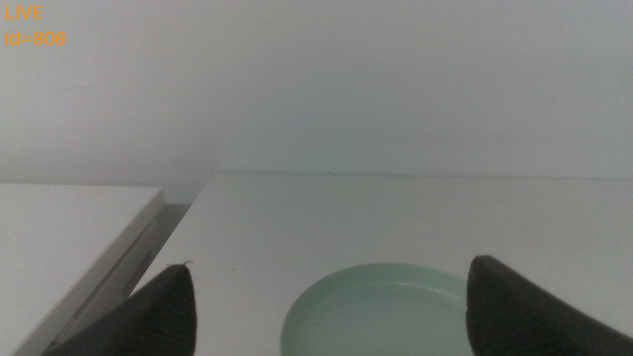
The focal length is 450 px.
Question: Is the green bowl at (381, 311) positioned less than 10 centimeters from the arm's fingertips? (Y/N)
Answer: N.

